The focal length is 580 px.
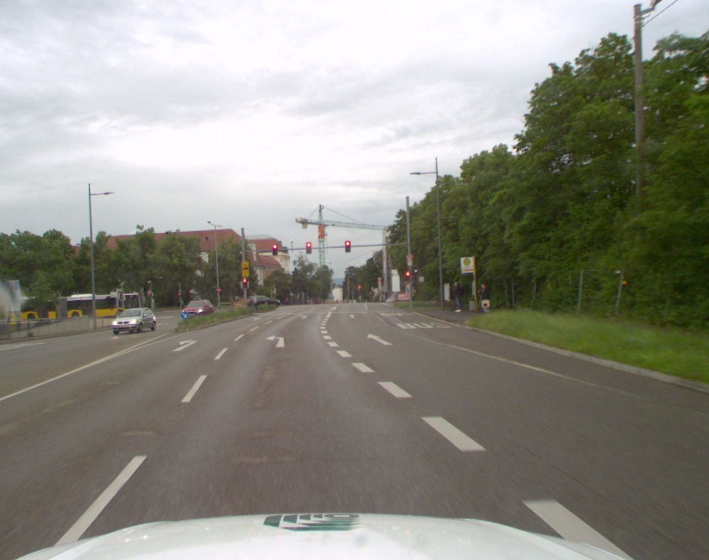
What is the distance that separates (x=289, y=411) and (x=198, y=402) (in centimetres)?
155

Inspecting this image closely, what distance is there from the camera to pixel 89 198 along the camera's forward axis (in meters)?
39.7

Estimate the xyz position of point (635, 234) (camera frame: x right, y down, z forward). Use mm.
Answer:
(9016, -1426, 19898)

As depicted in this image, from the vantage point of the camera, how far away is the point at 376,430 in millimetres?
6412

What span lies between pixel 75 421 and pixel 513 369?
7957 millimetres

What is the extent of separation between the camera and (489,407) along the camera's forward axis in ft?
25.2

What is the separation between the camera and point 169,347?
1798 centimetres

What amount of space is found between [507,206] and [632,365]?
24.1m

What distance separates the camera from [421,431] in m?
6.27

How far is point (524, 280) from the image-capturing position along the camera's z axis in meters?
36.0

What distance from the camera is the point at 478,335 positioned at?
2011cm

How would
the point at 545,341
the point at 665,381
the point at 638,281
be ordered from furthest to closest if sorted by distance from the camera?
the point at 638,281, the point at 545,341, the point at 665,381

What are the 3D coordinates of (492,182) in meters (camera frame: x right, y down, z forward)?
(9.86, -6.99, 43.90)

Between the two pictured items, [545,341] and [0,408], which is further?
[545,341]

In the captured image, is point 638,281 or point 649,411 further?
point 638,281

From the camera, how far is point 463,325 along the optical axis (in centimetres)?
2578

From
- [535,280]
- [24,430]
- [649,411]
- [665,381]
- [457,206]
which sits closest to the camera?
[24,430]

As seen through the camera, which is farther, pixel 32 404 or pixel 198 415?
pixel 32 404

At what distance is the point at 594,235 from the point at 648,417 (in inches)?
875

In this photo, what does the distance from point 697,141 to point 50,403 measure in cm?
1901

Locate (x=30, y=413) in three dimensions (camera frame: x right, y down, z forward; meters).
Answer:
(-4.49, 1.82, 7.65)

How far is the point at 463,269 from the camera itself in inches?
1419

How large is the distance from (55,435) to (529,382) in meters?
7.20
